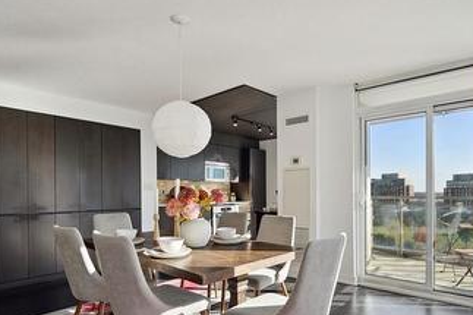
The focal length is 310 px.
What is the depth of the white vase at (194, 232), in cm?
225.2
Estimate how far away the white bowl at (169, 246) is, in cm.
192.4
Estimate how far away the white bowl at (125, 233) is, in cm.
244.0
